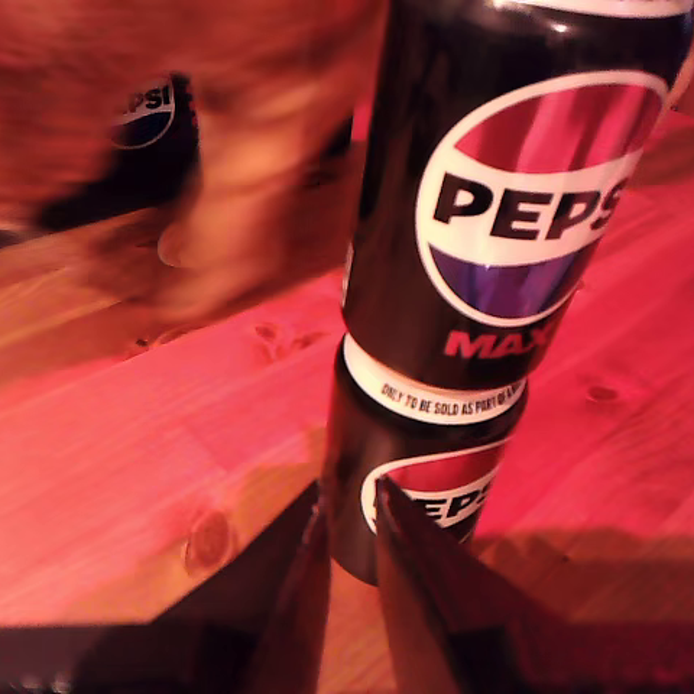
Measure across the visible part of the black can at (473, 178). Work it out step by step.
Actual size ≈ 5.6 cm
Endpoints: (368, 161), (617, 202)
Size in the image = √((617 - 368)² + (202 - 161)²) = 252 px
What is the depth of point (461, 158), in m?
0.13
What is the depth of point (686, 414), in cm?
35.4
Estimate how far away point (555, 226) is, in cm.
14.2
